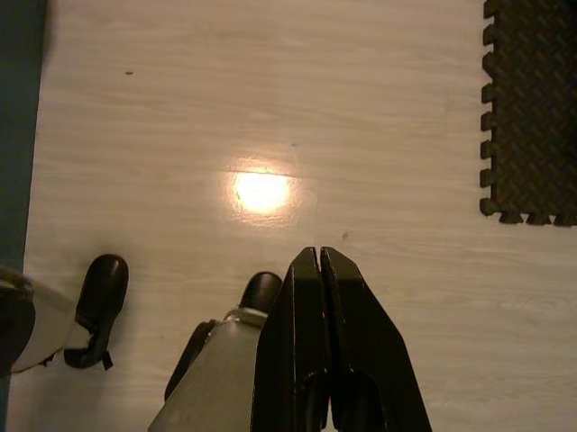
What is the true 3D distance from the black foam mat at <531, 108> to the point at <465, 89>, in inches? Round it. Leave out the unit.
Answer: 5
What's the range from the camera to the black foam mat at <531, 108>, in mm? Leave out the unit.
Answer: 683
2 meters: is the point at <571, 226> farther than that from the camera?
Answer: No
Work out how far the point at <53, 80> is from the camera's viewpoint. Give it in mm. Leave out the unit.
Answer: 656
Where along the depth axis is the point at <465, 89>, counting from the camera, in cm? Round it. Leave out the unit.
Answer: 70
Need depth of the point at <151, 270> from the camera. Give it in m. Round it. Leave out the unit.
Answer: 0.64
